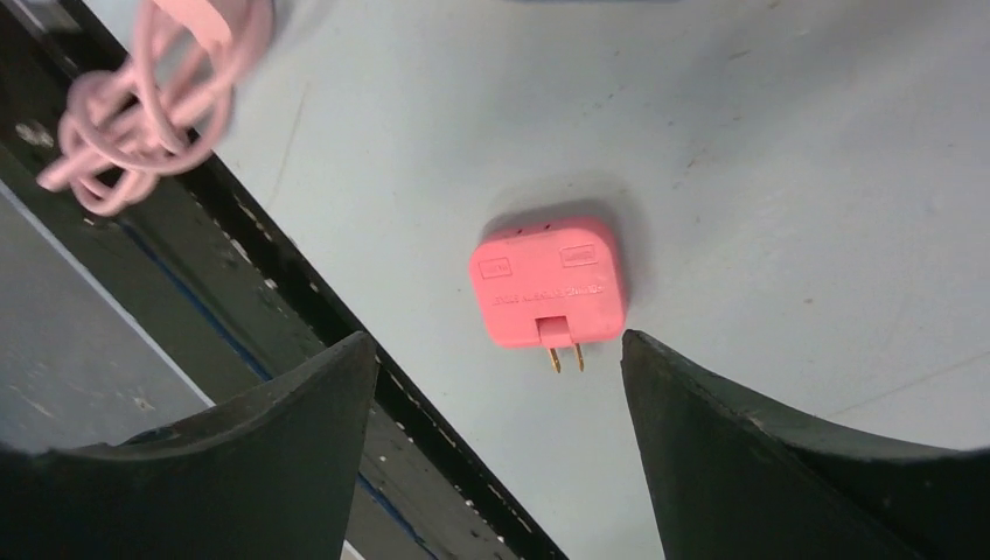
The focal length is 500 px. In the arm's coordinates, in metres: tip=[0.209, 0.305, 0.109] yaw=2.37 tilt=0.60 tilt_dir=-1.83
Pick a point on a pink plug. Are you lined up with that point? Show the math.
Pink plug: at (544, 267)
Where the gripper would land if lowered straight down: (553, 263)
Gap right in the picture ≈ -0.004 m
Gap up in the picture ≈ -0.002 m
Picture right, in the arm's axes = (cos(yaw), sin(yaw)) = (cos(2.37), sin(2.37)) = (-0.717, 0.697)
Picture up, in the arm's axes = (-sin(yaw), cos(yaw)) = (-0.697, -0.717)
Move = gap right × picture right + gap up × picture up = -0.004 × (-0.717, 0.697) + (-0.002) × (-0.697, -0.717) = (0.004, -0.001) m
Target = tip + move = (0.209, 0.305) + (0.004, -0.001) = (0.213, 0.304) m
Distance to move = √(0.004² + (-0.001)²) = 0.004 m
Lined up (within 0.02 m)? 0.004 < 0.02, so yes
